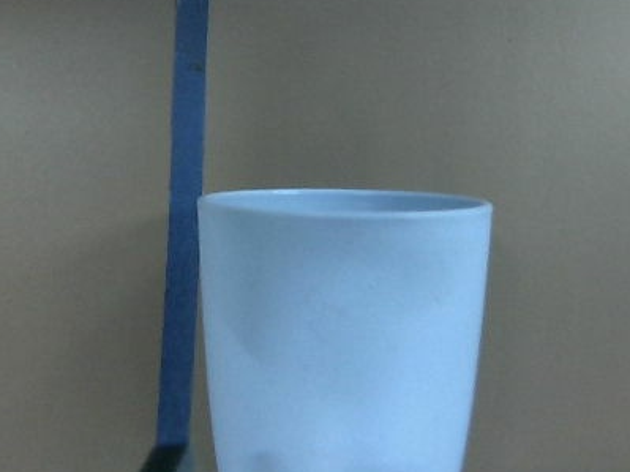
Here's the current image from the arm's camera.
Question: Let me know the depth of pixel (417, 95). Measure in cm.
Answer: approximately 23.9 centimetres

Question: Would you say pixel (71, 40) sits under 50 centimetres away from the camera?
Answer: yes

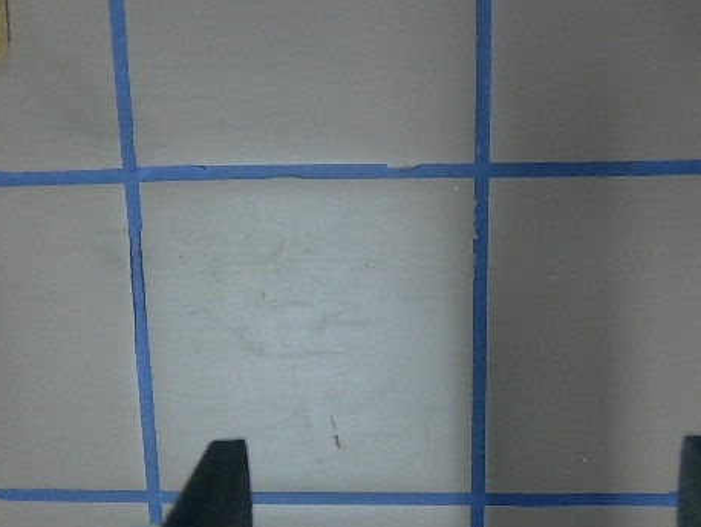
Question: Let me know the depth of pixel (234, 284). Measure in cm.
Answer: approximately 50.4 centimetres

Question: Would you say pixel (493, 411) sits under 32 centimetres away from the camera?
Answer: no

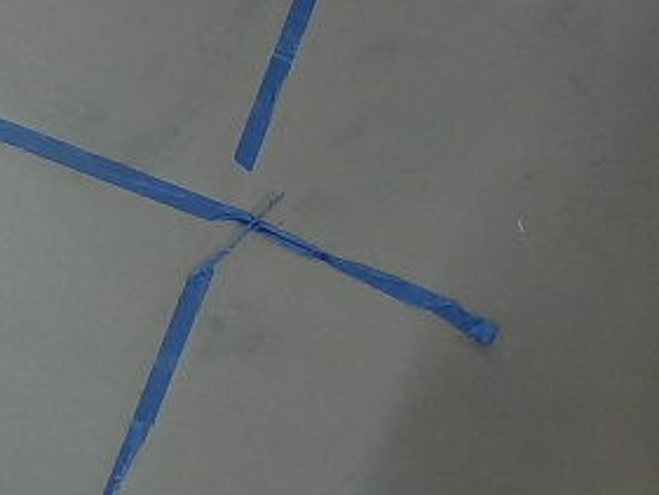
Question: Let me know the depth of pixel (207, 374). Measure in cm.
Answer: approximately 49.2 centimetres

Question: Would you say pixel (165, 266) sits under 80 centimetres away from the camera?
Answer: yes

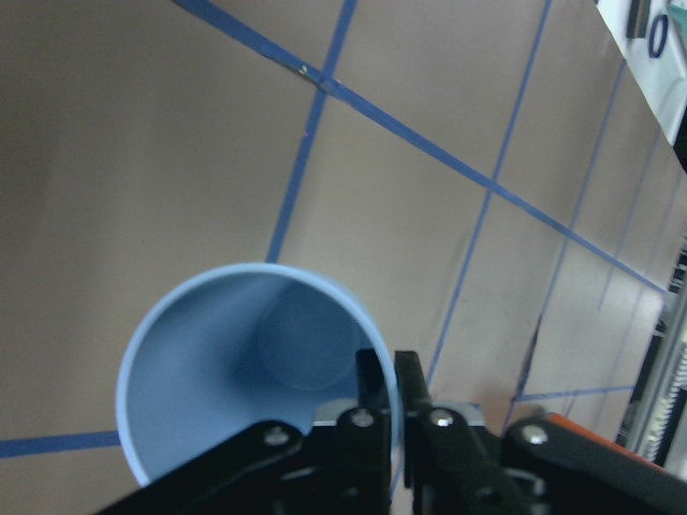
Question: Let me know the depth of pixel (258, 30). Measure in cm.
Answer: approximately 27.5 centimetres

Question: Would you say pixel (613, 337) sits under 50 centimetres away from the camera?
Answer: no

